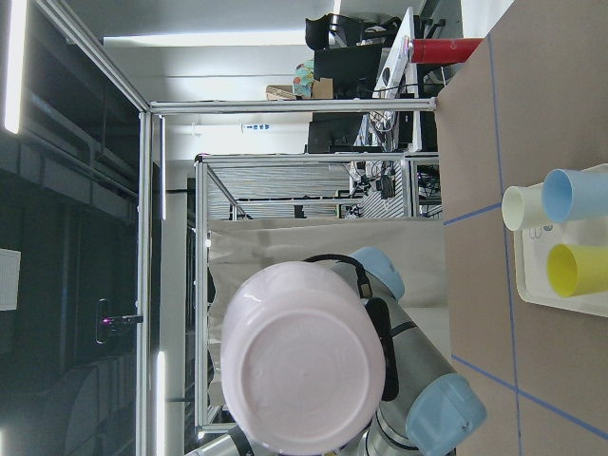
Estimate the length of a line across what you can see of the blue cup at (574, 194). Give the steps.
Real size ≈ 6.7 cm
Edges: (574, 170), (574, 219)
Size in pixels = 219 - 170 = 49 px
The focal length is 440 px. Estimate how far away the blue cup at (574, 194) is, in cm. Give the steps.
Distance from the camera = focal length × real size / size in pixels = 440 × 6.7 / 49 = 60.2 cm
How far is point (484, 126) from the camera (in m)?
1.050
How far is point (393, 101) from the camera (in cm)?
136.6
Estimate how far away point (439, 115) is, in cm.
136.8
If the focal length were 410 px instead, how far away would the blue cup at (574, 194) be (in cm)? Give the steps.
Distance from the camera = focal length × real size / size in pixels = 410 × 6.7 / 49 = 56.1 cm
